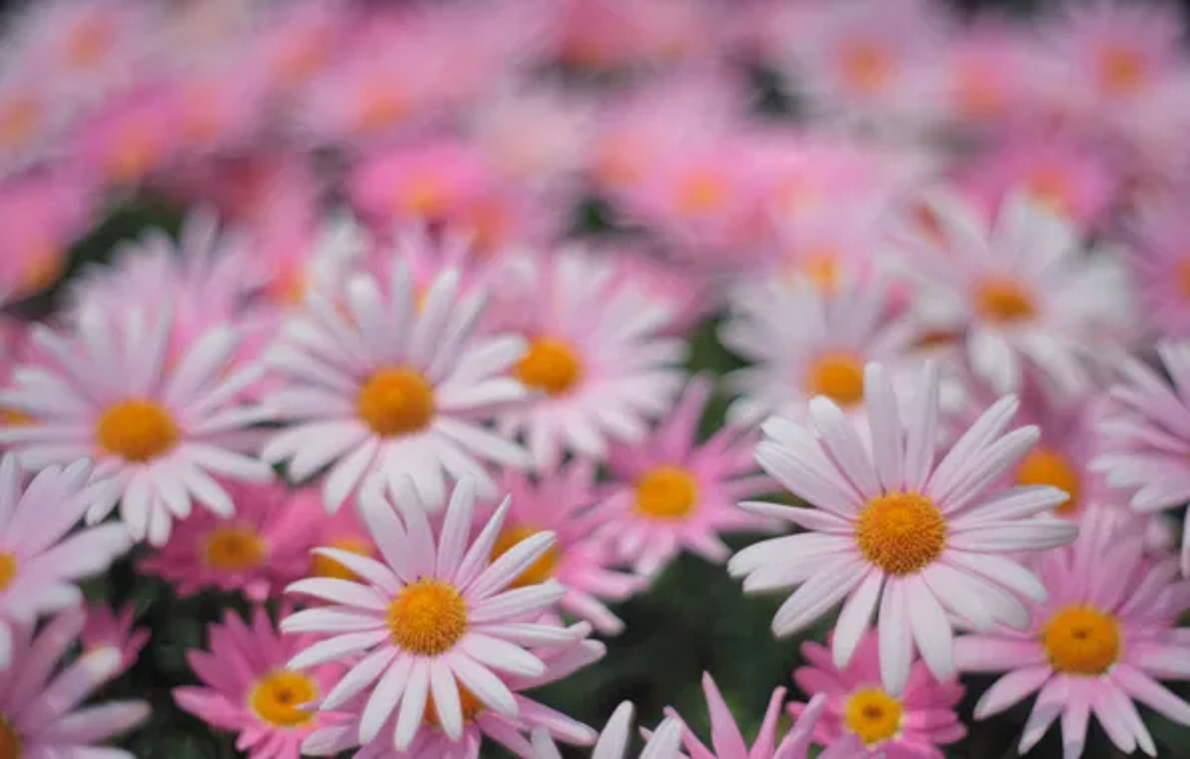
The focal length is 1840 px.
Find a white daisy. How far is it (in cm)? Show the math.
Position in the image: (394, 388)
Opposite edges: (266, 396), (520, 384)
Size in the image = √((520 − 266)² + (396 − 384)²) = 254 px
Real size ≈ 4.5 cm
Distance = focal length × real size ÷ size in the image = 1840 × 4.5 ÷ 254 = 32.6 cm
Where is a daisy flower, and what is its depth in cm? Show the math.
Position in the image: (899, 526)
Opposite edges: (743, 506), (1075, 534)
Size in the image = √((1075 − 743)² + (534 − 506)²) = 333 px
Real size ≈ 5.2 cm
Distance = focal length × real size ÷ size in the image = 1840 × 5.2 ÷ 333 = 28.7 cm
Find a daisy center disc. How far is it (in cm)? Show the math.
Position in the image: (901, 532)
Opposite edges: (855, 530), (945, 536)
Size in the image = √((945 − 855)² + (536 − 530)²) = 90 px
Real size ≈ 1.4 cm
Distance = focal length × real size ÷ size in the image = 1840 × 1.4 ÷ 90 = 28.6 cm
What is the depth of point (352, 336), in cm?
33.0
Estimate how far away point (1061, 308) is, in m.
0.374
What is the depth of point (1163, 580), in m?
0.297
